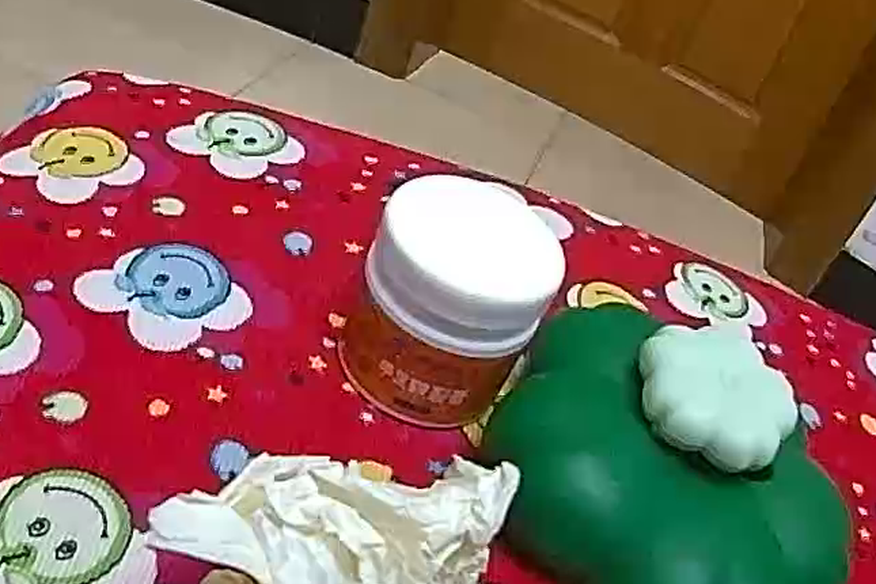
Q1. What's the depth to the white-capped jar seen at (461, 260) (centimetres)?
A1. It's about 16.3cm away.

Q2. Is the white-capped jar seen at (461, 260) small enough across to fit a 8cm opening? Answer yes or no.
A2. Yes.

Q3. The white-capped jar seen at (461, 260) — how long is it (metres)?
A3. Approximately 0.056m.

